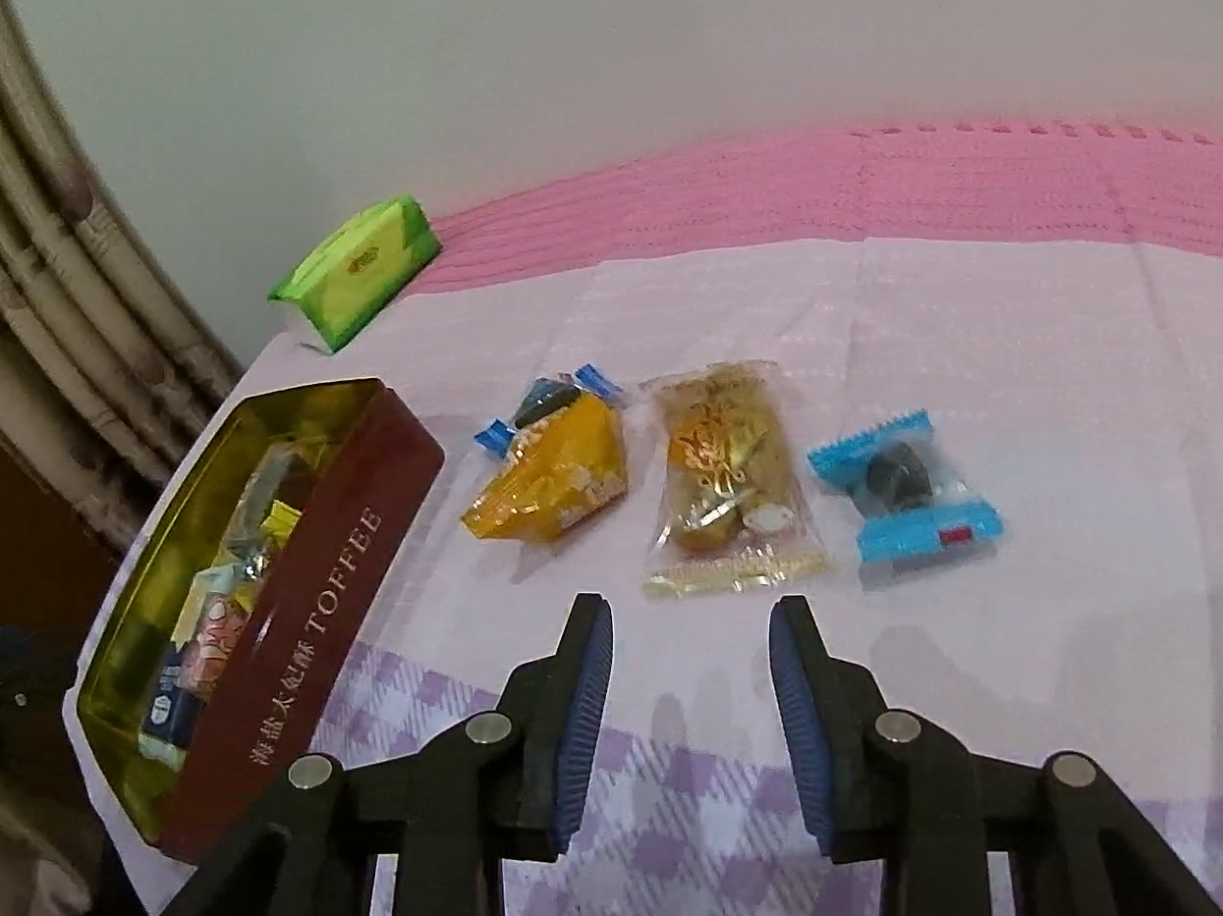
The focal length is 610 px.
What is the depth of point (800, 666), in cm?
8.7
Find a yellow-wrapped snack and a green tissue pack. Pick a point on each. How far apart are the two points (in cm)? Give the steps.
Yellow-wrapped snack: pixel (561, 471), depth ≈ 20.2 cm
Green tissue pack: pixel (364, 263), depth ≈ 41.1 cm
Difference in the image plane ≈ 26.4 cm
Depth difference = 41.1 - 20.2 = 20.9 cm
Straight-line distance = sqrt(difference in the image plane^2 + depth difference^2) = sqrt(26.4^2 + 20.9^2) = 33.7 cm
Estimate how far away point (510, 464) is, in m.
0.204
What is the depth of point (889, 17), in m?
0.296
